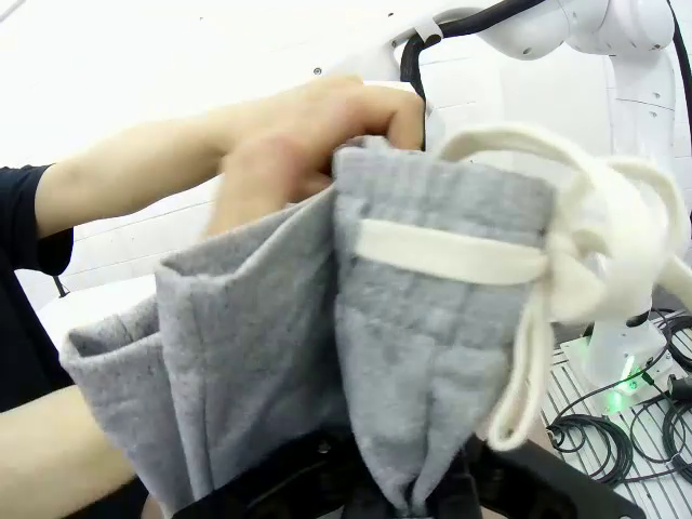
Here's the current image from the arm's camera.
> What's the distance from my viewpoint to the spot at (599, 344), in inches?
24 in
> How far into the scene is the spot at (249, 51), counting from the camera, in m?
1.43 m
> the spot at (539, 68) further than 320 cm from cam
no
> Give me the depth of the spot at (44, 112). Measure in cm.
149 cm
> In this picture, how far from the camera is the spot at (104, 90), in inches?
58 in
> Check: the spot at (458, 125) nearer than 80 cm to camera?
no
